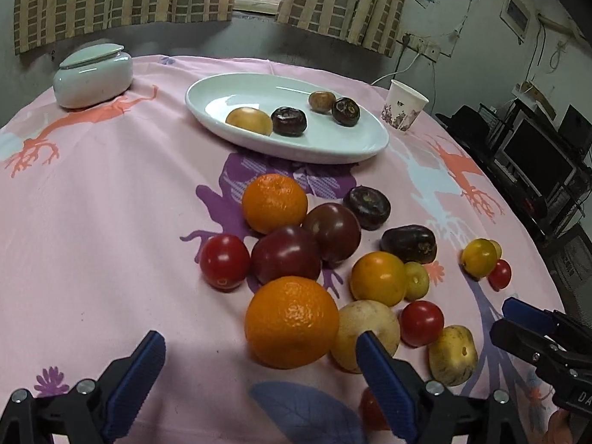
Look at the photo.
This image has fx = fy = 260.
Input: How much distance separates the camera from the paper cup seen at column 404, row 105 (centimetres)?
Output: roughly 32.2 centimetres
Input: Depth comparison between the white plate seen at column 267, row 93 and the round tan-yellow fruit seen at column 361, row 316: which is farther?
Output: the white plate
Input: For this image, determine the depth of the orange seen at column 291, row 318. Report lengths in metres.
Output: roughly 0.110 metres
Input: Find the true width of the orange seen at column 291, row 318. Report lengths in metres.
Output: roughly 0.044 metres
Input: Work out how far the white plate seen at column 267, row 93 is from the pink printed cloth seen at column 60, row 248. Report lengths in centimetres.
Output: roughly 34.7 centimetres
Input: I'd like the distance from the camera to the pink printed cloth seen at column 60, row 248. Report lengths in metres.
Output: roughly 0.148 metres
